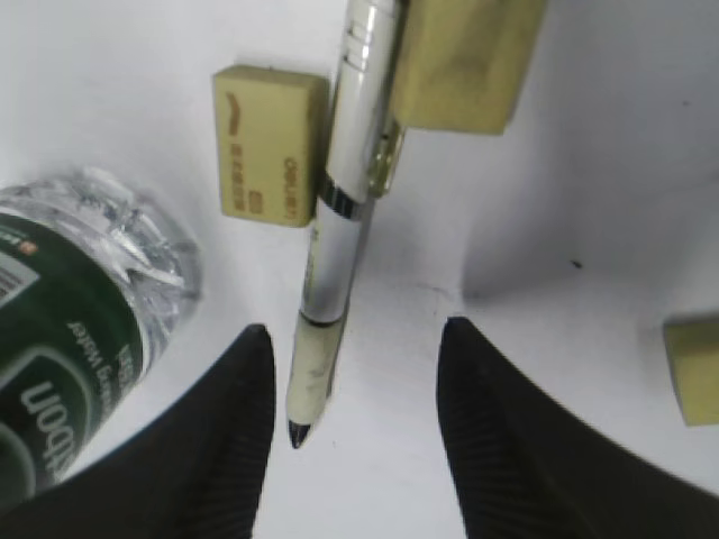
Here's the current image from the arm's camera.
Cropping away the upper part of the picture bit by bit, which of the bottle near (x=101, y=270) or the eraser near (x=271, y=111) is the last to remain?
the bottle
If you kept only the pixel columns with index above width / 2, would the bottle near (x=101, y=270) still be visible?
no
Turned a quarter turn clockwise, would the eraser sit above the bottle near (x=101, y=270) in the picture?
no
